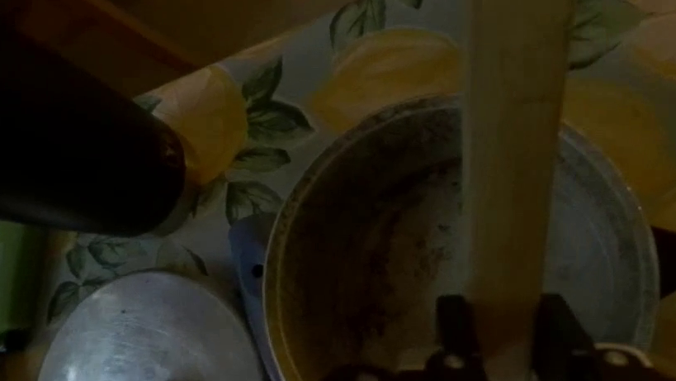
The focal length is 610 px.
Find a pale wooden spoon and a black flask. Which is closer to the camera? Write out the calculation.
Pale wooden spoon: pixel (515, 125), depth: about 13.0 cm
Black flask: pixel (44, 116), depth: about 26.7 cm
Comparison: 13.0 < 26.7
Answer: pale wooden spoon
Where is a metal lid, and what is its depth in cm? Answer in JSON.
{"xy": [144, 347], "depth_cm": 33.5}
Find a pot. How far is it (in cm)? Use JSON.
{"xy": [606, 197], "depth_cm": 24.9}
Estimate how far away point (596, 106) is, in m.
0.300
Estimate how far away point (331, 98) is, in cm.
34.9
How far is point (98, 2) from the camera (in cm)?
103.0
